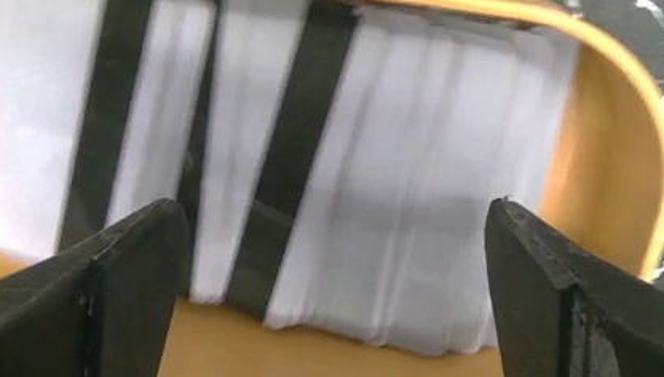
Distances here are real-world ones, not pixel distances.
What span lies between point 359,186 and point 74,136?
71mm

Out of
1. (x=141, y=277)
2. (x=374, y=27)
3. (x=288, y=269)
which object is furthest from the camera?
(x=288, y=269)

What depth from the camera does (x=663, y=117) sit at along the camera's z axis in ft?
0.418

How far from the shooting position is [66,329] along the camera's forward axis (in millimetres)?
97

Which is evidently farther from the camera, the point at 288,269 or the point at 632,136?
the point at 288,269

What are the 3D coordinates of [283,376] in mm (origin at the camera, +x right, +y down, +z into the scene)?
(-12, 45, 174)

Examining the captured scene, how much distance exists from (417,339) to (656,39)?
0.318ft

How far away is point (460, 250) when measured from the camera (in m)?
0.173

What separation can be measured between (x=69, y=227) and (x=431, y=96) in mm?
98

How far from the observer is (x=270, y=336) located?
0.603 ft

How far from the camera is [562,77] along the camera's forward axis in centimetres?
15.4

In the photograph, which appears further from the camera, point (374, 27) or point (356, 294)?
point (356, 294)

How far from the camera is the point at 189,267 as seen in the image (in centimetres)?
18.0

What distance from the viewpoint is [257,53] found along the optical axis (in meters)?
0.155

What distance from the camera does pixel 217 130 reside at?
0.164m

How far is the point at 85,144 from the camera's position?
17.1cm

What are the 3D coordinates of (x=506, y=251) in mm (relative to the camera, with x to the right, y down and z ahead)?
(34, 12, 135)

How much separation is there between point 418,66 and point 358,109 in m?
0.017

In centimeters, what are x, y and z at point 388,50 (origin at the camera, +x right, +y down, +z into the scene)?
(1.3, -3.1, 15.2)

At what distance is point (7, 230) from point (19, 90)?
0.039m

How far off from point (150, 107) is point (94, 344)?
0.233 feet

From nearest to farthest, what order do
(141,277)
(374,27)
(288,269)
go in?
(141,277) → (374,27) → (288,269)

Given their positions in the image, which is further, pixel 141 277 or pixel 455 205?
pixel 455 205
